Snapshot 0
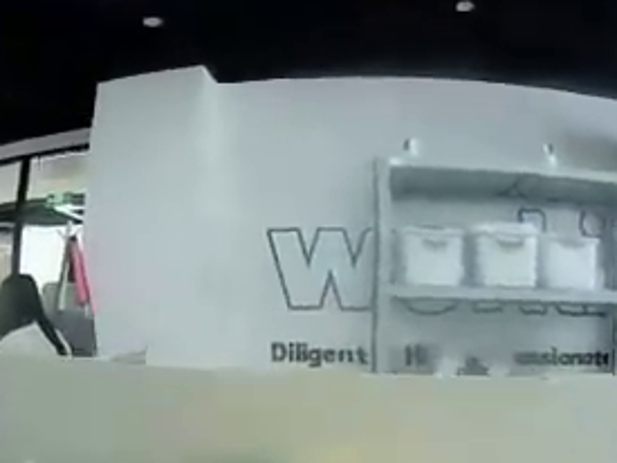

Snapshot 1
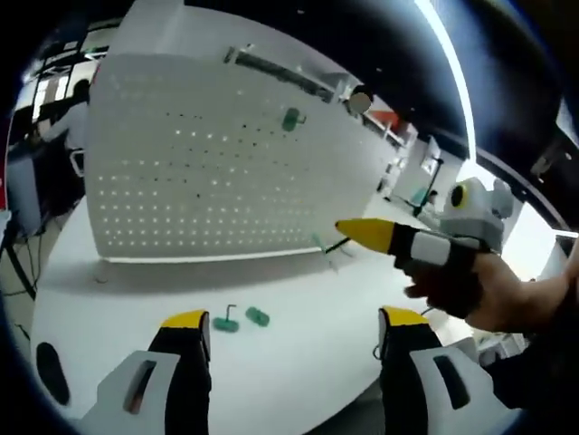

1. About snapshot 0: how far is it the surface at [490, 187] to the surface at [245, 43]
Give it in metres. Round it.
Approx. 1.6 m.
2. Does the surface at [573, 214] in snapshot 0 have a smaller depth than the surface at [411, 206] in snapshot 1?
No.
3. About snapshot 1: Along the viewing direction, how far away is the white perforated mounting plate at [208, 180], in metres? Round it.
Approx. 0.3 m.
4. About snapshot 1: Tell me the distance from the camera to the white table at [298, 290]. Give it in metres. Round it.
Approx. 0.4 m.
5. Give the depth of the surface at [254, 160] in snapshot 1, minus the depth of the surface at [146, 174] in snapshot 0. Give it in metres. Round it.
-2.4 m.
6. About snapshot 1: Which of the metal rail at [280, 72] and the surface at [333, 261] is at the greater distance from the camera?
The metal rail at [280, 72].
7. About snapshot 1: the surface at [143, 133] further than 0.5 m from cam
No.
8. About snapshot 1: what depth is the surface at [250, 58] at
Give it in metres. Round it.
Approx. 1.6 m.
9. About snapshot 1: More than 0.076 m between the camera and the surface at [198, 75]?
Yes.
